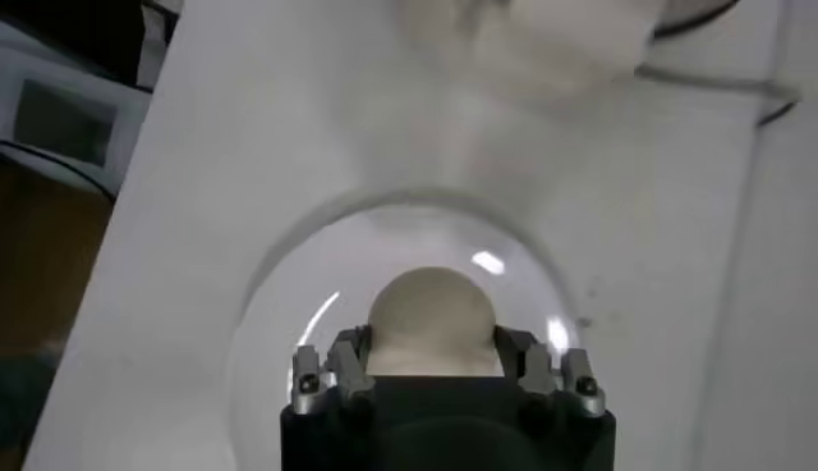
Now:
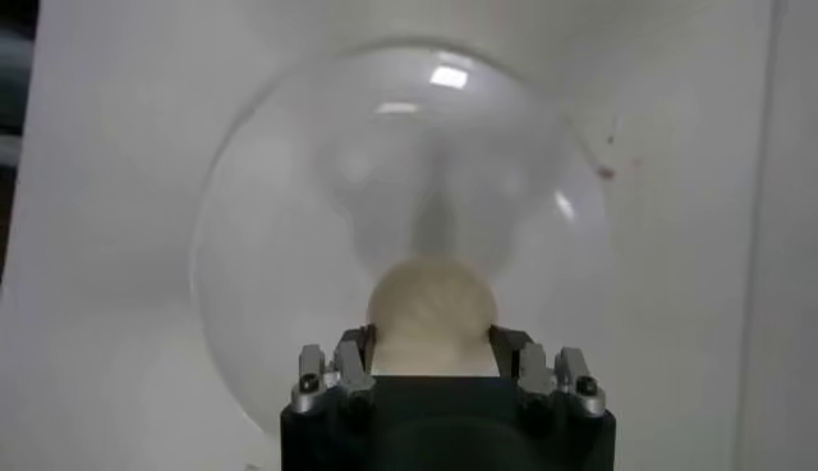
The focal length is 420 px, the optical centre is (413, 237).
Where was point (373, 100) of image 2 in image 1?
[404, 244]
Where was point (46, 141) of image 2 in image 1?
[130, 243]
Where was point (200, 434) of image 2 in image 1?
out of view
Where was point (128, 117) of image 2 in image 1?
[200, 231]
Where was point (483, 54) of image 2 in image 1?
[501, 214]
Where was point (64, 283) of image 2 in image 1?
[122, 364]
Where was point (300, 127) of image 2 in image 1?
[341, 260]
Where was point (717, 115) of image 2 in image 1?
[689, 286]
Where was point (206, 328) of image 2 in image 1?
[234, 418]
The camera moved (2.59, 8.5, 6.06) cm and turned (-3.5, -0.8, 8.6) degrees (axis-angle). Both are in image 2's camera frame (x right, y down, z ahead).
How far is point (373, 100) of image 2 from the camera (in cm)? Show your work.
Same point in image 1: (404, 244)
Lens distortion: small
With the camera's turn undone = (404, 244) rotated by (3.5, 0.8, -8.6) degrees = (409, 219)
Parallax in y = 219 - 100 = 119 px
Pixels from centre = 219 - 237 = -18 px
Depth = (focal length * move down - pixels from centre * move ahead) / parallax = (420 * 8.5 - (-18) * 6.06) / 119 = (3570 - (-109.08)) / 119 = 3679.08 / 119 = 30.9 cm
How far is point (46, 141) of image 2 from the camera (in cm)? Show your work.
Same point in image 1: (130, 243)
Lens distortion: small
With the camera's turn undone = (130, 243) rotated by (3.5, 0.8, -8.6) degrees = (141, 259)
Parallax in y = 259 - 141 = 118 px
Pixels from centre = 259 - 237 = 22 px
Depth = (focal length * move down - pixels from centre * move ahead) / parallax = (420 * 8.5 - 22 * 6.06) / 118 = (3570 - 133.32) / 118 = 3436.68 / 118 = 29.1 cm
